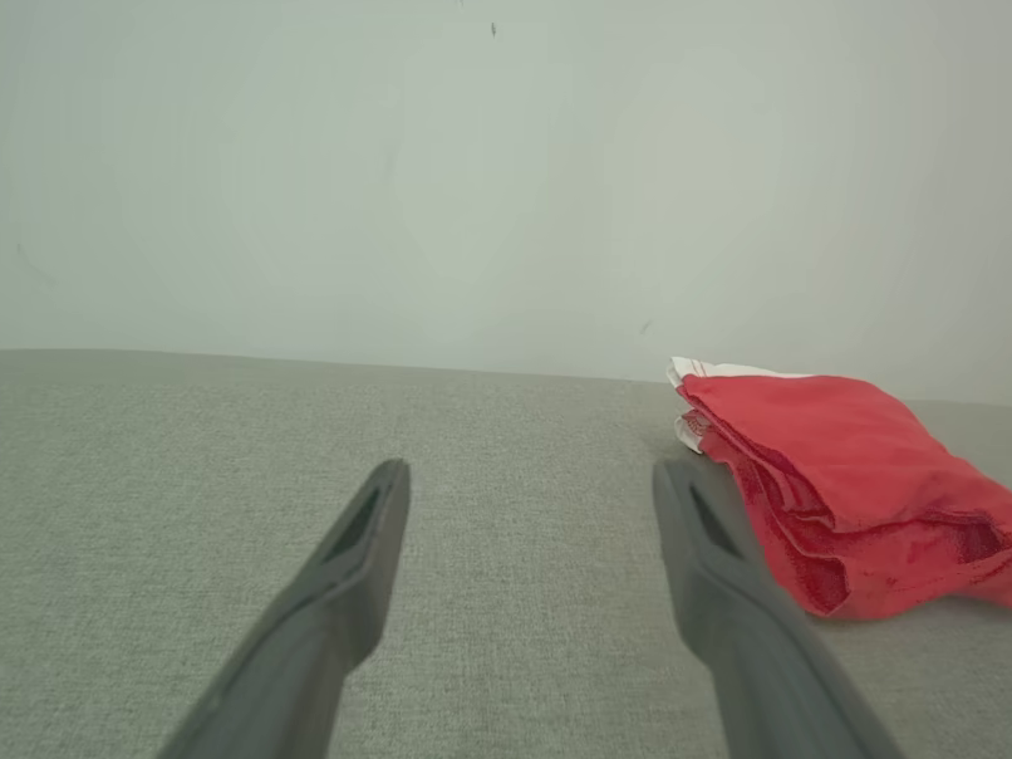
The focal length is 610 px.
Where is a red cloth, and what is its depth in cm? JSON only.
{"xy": [889, 530], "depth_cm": 26.8}
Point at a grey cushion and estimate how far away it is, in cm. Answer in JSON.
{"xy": [24, 524], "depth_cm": 26.3}
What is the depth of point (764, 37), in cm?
52.4
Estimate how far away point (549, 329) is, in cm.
63.4
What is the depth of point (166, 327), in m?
0.581
